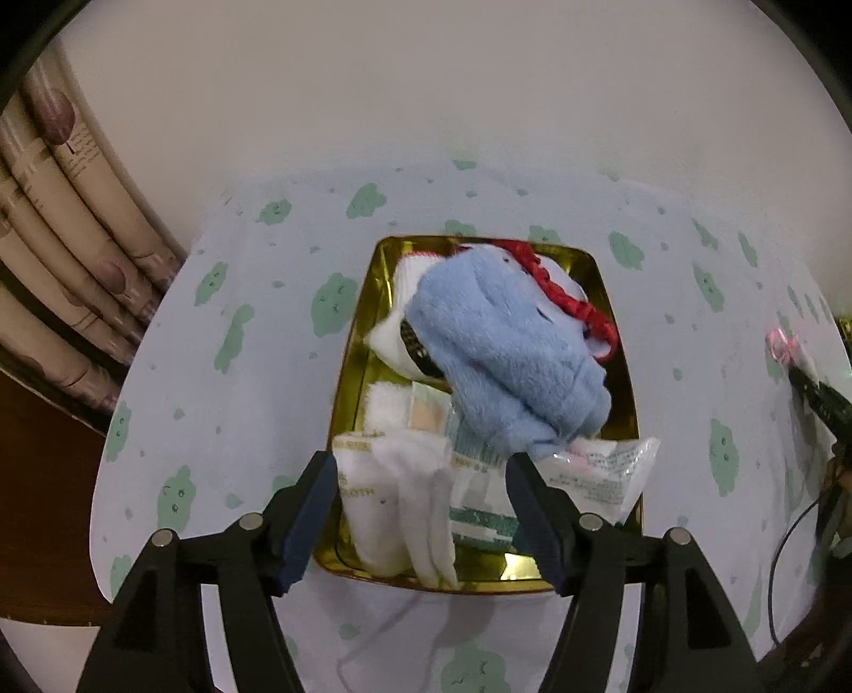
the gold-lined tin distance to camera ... 6 inches.
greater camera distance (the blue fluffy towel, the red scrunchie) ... The red scrunchie.
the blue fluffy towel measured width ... 2 inches.
